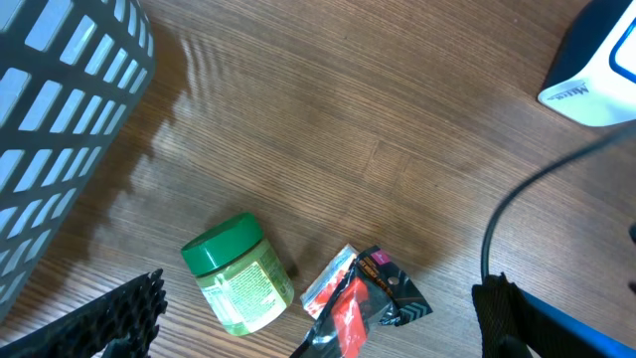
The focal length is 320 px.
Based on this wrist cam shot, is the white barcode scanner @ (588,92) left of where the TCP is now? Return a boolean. False
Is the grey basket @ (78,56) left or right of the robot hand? left
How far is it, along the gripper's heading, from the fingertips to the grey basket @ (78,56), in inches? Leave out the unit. 3.7
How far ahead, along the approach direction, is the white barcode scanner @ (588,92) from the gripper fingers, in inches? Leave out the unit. 9.4
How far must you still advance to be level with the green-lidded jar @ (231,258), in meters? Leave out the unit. 0.122
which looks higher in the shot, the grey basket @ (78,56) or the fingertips The grey basket @ (78,56)
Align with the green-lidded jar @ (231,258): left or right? left
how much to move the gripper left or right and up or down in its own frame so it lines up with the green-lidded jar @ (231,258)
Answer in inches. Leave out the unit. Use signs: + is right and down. [-2.6, 3.5]
